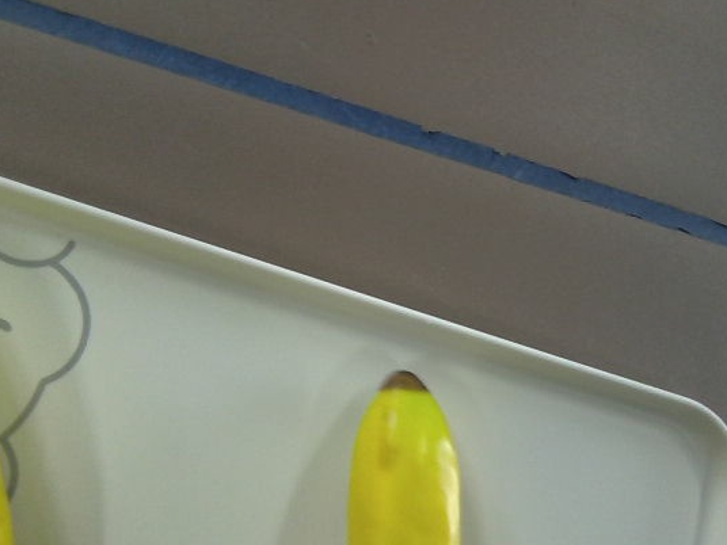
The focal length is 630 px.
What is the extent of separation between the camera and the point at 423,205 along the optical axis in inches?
9.59

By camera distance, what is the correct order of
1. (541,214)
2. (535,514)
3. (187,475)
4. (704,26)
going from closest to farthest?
(187,475), (535,514), (541,214), (704,26)

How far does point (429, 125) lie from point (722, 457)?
17.6cm

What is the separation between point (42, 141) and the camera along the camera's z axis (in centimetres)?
22.0

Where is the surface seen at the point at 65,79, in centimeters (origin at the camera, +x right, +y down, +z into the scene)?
(-10.3, -6.7, 22.5)

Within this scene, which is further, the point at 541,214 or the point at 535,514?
the point at 541,214

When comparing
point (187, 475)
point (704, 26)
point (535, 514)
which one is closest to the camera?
point (187, 475)

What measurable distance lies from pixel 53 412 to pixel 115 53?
126mm

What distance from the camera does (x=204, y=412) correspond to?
215 mm

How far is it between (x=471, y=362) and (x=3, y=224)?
0.168m

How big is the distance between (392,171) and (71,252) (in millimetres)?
117

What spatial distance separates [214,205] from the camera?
228 mm

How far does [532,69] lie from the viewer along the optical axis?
0.857ft

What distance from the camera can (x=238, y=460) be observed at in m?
0.215

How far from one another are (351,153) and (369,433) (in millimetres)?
106

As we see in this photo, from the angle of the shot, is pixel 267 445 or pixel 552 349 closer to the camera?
pixel 267 445

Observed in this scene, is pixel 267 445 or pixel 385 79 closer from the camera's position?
pixel 267 445

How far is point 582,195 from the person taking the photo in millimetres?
257

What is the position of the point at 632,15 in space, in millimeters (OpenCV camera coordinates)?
(118, -113, 275)

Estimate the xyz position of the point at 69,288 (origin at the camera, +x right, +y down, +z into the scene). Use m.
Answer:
(-0.097, 0.005, 0.213)

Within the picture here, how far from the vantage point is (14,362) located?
20.7 centimetres

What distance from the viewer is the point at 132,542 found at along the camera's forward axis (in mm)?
205

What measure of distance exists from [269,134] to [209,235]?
0.143ft
